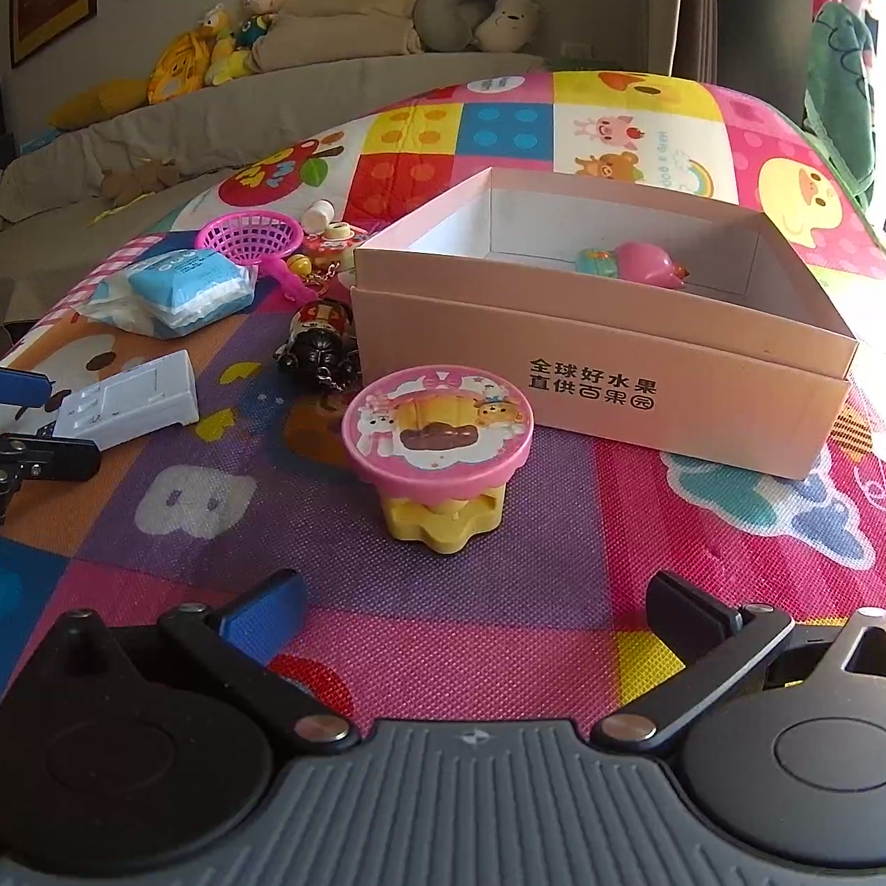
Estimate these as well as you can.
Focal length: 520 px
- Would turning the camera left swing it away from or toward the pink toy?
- Away from.
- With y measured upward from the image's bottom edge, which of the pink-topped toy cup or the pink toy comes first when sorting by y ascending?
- The pink-topped toy cup.
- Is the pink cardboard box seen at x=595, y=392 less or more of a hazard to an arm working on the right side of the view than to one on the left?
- More.
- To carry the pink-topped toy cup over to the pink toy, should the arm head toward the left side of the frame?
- No.
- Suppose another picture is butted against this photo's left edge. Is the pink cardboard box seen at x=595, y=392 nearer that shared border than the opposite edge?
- No.
